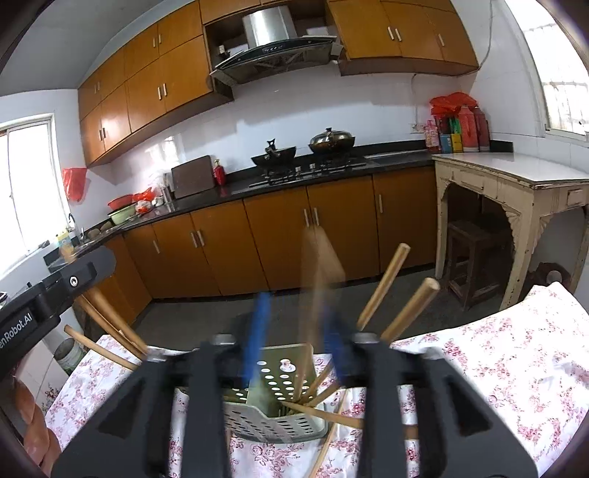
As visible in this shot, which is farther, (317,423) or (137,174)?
(137,174)

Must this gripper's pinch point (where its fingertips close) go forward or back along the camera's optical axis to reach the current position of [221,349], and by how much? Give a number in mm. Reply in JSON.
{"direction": "back", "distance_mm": 53}

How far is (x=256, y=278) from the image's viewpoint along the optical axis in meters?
1.52

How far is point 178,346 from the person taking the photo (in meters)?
1.21

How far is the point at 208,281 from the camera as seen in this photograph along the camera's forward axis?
1569 millimetres

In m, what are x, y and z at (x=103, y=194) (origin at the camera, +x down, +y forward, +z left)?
(-0.482, 1.784, 2.064)

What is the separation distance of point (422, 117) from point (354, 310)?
1.61 m

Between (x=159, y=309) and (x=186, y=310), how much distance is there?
33.2 cm

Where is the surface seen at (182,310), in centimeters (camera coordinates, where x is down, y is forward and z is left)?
(57.0, 159.3, 89.2)

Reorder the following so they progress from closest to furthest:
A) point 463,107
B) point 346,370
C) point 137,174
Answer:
point 346,370
point 463,107
point 137,174

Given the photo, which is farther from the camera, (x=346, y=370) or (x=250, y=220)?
(x=250, y=220)

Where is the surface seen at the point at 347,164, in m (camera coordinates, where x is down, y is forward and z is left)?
(-0.474, 1.363, -0.339)

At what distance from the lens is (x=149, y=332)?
1.36m

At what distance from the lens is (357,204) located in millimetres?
1259

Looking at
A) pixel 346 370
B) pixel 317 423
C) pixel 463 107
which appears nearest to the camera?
pixel 346 370

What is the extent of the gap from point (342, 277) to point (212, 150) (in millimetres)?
1460

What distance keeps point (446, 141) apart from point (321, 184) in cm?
112.7

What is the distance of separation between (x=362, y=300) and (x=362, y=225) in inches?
18.06

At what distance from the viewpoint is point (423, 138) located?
5.016 feet

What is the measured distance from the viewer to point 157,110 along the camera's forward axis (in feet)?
4.19

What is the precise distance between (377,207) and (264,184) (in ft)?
2.25

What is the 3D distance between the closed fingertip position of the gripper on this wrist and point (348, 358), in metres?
0.06

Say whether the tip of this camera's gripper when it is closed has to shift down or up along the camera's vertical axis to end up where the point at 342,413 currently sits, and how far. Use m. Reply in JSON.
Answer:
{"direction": "down", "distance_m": 0.198}

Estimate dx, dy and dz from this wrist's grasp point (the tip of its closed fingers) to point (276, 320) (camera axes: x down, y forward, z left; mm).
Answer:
(466, 1203, 112)

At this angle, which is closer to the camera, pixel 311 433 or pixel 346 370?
pixel 346 370

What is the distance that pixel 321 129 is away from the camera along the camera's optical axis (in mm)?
1611

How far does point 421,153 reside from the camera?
1367mm
